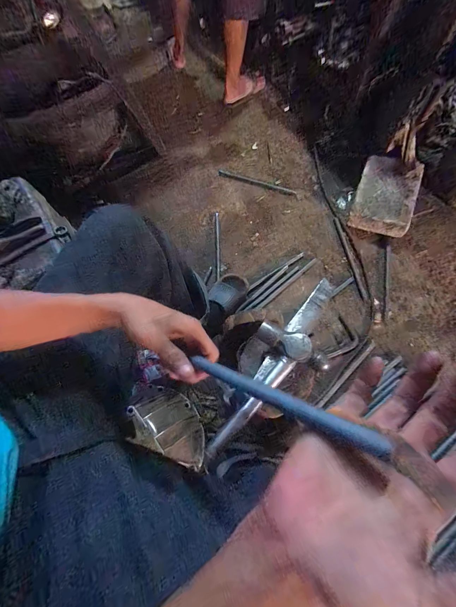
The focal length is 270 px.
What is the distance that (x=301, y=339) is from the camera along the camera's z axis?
483 millimetres

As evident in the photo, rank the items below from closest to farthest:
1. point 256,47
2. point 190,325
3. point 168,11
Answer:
point 190,325
point 256,47
point 168,11

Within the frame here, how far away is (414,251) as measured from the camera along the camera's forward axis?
96.6cm

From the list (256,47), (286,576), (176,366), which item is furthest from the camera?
(256,47)

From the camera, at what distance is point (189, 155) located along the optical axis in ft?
3.765

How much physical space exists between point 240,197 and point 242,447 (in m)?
0.945

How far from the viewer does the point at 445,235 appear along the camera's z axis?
0.986 m

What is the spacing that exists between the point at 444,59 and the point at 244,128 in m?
0.724

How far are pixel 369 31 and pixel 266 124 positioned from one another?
0.449 m

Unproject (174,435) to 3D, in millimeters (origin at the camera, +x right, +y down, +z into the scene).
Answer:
(-133, 328, 671)

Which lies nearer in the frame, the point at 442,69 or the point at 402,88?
the point at 442,69

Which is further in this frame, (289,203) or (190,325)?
(289,203)

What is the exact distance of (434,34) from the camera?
0.852 meters

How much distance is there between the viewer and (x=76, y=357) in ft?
1.404

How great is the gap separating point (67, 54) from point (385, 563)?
1.701 metres

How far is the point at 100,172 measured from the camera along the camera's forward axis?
43.41 inches

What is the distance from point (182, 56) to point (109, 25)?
35.0 cm

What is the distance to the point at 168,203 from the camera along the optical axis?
1.084m

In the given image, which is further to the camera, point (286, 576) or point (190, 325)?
point (190, 325)

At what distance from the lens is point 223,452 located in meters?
0.423

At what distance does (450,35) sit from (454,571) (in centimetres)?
127.6

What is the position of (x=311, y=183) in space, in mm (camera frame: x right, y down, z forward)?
(338, -488, 1097)

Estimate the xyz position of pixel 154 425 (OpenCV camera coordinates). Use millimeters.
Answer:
(-182, 305, 671)
